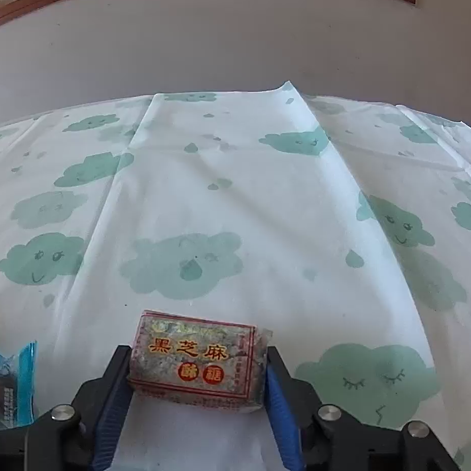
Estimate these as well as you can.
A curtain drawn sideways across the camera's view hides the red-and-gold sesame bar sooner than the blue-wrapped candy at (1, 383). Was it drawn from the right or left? Right.
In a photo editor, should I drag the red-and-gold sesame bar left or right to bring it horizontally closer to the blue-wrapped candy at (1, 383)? Left.
